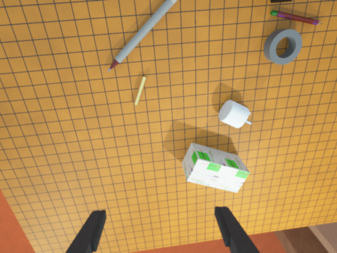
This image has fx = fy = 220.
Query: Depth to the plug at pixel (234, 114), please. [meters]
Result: 0.367
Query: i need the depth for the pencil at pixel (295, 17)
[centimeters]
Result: 33.4
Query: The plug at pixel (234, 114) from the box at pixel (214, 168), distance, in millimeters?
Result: 100
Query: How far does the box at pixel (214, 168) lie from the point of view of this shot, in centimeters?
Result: 38.6
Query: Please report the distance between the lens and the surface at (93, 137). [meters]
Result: 0.393
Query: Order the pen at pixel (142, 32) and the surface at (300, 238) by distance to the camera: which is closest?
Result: pen at pixel (142, 32)
